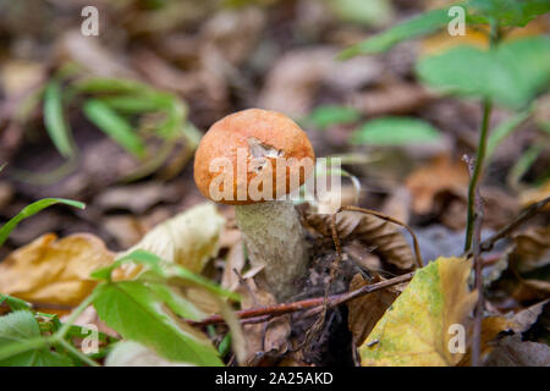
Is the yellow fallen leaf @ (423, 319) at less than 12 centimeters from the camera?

No

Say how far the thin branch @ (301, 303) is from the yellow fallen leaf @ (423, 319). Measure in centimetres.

5.4 centimeters

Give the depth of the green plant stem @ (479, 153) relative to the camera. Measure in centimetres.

26.0 centimeters

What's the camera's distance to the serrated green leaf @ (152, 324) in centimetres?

23.9 centimeters

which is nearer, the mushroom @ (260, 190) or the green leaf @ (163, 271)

The green leaf

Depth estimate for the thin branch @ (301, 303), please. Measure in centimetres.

26.7 centimeters

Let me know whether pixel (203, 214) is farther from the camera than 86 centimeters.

No

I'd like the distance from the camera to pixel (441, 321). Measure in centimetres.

23.8 centimeters

